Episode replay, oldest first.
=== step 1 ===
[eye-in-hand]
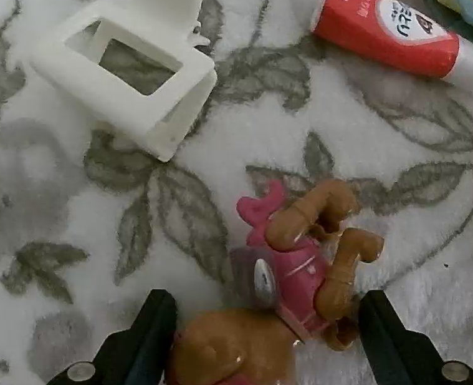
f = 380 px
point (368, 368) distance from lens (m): 0.121
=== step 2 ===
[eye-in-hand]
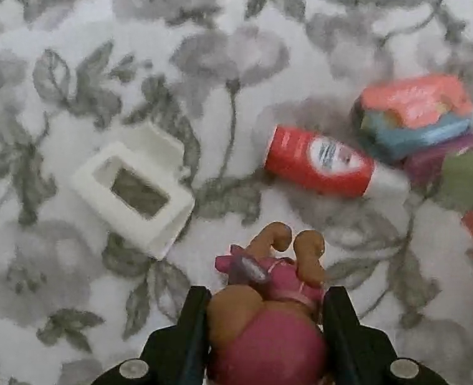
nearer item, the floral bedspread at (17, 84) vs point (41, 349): point (41, 349)
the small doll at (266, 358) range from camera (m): 0.091
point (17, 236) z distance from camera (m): 0.188
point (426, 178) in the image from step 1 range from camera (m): 0.128
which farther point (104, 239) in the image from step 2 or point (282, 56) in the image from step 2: point (282, 56) in the image from step 2
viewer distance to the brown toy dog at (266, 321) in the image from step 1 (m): 0.099
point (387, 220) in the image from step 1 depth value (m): 0.127
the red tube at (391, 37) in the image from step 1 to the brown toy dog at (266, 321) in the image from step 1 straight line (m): 0.099
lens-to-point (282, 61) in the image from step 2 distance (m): 0.221
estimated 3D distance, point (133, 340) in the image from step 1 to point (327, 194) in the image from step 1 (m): 0.067
